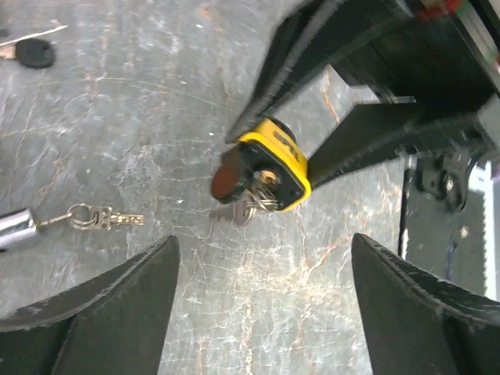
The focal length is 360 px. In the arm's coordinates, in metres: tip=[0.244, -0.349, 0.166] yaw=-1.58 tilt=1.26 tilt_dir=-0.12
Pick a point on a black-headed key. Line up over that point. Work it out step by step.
Black-headed key: pixel (32, 51)
Where the gripper would land: (204, 284)
Error right in the image: about -0.156 m
Error up in the image: about 0.180 m
Image right, in the arm's axes = (cos(yaw), sin(yaw)) = (cos(-1.58), sin(-1.58)) = (-0.009, -1.000)
Image up, in the arm's axes = (-sin(yaw), cos(yaw)) = (1.000, -0.009)
Move = error right * image right + error up * image up = -0.156 * (-0.009, -1.000) + 0.180 * (1.000, -0.009) = (0.181, 0.154) m
New position = tip + move = (0.244, -0.349) + (0.181, 0.154) = (0.425, -0.195) m
Distance to move = sqrt(0.181^2 + 0.154^2) = 0.238 m
Lined up to begin with (within 0.02 m)? 0.238 >= 0.02, so no
